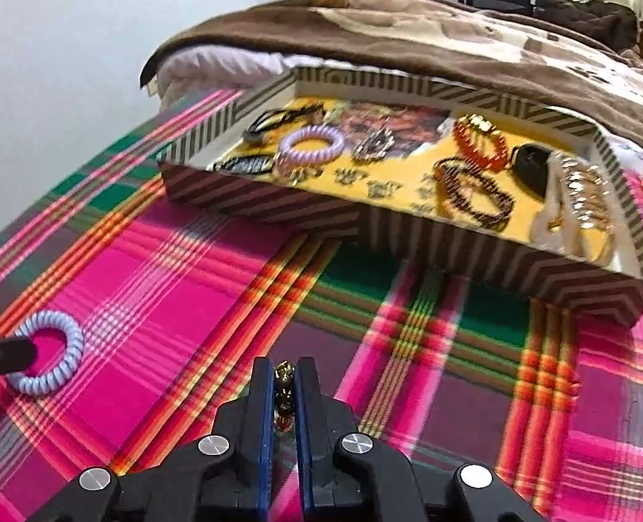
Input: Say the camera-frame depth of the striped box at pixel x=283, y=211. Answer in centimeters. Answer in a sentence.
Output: The striped box at pixel x=283, y=211 has a depth from the camera of 22.2 centimeters.
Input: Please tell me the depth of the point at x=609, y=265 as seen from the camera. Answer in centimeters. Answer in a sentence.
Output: The range from the camera to the point at x=609, y=265 is 15.2 centimeters.
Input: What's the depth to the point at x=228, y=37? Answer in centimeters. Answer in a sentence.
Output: From the viewpoint of this photo, the point at x=228, y=37 is 70.1 centimeters away.
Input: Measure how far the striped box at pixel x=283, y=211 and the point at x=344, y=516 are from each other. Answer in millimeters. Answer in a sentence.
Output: The vector from the striped box at pixel x=283, y=211 to the point at x=344, y=516 has a length of 180 millimeters.
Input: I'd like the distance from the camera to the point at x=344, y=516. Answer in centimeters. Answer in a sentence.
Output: Measured from the camera, the point at x=344, y=516 is 6.3 centimeters away.
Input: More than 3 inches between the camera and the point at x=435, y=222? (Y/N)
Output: Y
